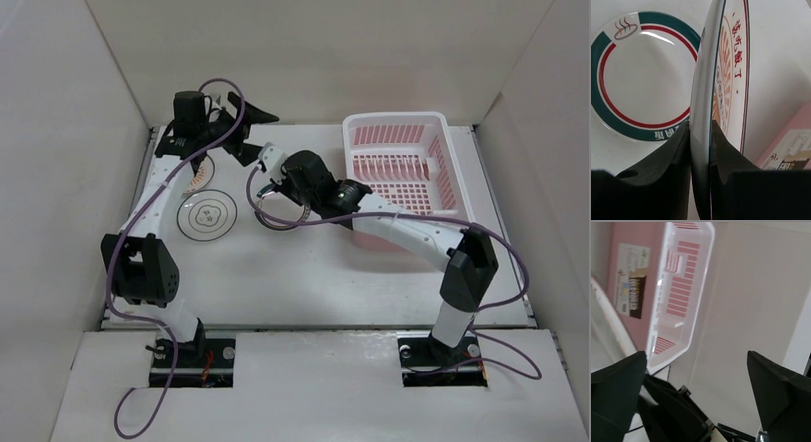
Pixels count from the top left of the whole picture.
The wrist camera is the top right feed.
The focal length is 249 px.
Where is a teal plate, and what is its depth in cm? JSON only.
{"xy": [642, 80], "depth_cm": 33.9}
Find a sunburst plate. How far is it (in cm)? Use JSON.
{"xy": [727, 80], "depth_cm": 21.0}
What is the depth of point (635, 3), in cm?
34.4
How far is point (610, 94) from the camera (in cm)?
31.9
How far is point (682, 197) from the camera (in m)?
0.099
